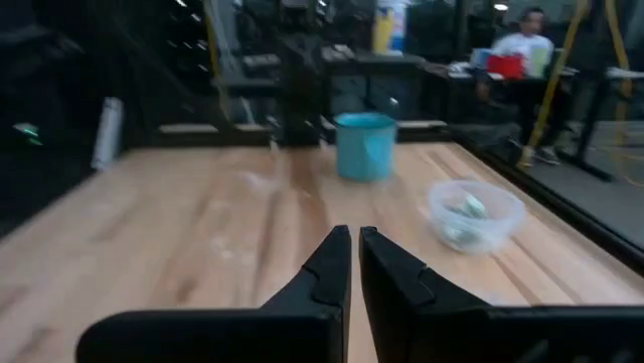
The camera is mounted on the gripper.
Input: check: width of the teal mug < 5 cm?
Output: No
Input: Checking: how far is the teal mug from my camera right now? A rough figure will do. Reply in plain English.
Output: From the lens, the teal mug is about 52 cm away.
